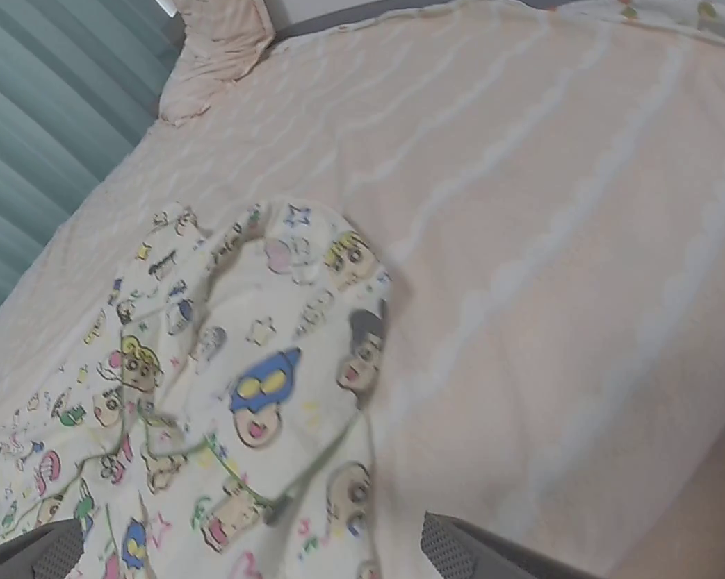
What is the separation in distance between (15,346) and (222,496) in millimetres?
739

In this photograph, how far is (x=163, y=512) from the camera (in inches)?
6.54

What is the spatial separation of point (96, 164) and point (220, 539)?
1627 millimetres

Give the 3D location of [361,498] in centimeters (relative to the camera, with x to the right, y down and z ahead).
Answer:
(0.4, 9.1, 14.5)

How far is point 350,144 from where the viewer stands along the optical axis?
0.349 metres

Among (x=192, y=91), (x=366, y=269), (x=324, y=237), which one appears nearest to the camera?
(x=366, y=269)

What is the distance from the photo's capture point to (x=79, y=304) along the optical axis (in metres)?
0.440

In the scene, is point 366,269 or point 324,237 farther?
point 324,237

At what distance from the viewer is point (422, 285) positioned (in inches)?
8.50

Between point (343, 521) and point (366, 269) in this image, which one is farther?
point (366, 269)

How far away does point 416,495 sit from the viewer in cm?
14.6

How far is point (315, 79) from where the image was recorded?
1.719 ft

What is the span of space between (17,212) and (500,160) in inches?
66.91

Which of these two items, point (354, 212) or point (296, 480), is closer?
point (296, 480)

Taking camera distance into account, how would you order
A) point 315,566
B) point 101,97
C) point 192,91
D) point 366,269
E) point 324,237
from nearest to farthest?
point 315,566
point 366,269
point 324,237
point 192,91
point 101,97

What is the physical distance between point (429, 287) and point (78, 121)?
1.609 meters

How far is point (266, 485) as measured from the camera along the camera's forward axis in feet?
0.498

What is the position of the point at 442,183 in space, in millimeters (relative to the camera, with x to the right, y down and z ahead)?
(58, -75, 264)

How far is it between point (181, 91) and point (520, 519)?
40.36 inches

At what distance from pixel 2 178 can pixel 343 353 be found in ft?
5.470

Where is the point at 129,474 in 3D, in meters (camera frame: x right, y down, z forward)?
(-0.163, 0.134, 0.199)

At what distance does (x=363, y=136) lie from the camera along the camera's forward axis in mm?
349

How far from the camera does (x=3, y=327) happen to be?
0.688 metres
